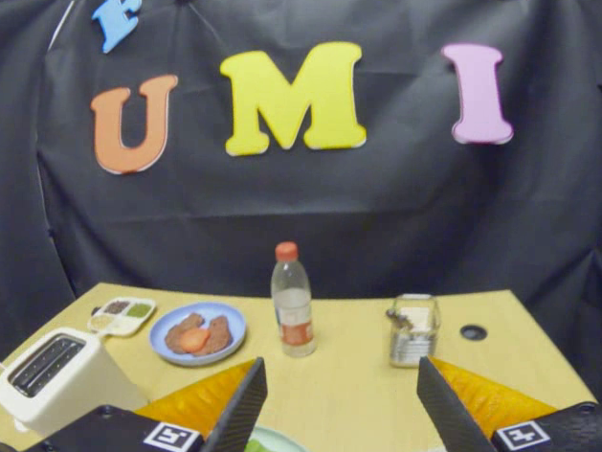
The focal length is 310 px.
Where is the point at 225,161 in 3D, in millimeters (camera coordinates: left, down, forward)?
(205, -195, 789)

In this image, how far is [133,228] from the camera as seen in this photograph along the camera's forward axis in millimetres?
847

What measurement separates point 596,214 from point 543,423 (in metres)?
0.947

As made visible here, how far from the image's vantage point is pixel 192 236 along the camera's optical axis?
84.3 cm

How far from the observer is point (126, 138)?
784mm

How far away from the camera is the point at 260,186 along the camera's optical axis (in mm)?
793

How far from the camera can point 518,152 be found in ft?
2.066

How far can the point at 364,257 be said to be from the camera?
79.4 cm

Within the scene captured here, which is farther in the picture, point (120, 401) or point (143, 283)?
point (143, 283)

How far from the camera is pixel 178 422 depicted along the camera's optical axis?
0.267 feet

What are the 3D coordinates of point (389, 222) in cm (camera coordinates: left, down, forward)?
(-22.1, -1.0, 75.7)

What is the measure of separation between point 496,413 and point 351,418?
36.8 cm

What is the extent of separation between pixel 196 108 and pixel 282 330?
675mm

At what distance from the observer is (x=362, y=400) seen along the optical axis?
388 millimetres

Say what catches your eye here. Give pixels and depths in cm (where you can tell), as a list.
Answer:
- yellow table (345,395): 40.5 cm
- red cap (286,252): 46.0 cm
- small glass jar (413,329)
- toaster (59,378)
- small divided dish (121,315): 63.4 cm

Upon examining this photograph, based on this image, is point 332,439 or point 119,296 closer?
point 332,439

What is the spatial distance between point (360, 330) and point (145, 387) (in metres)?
0.438

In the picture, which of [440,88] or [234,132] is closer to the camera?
[440,88]
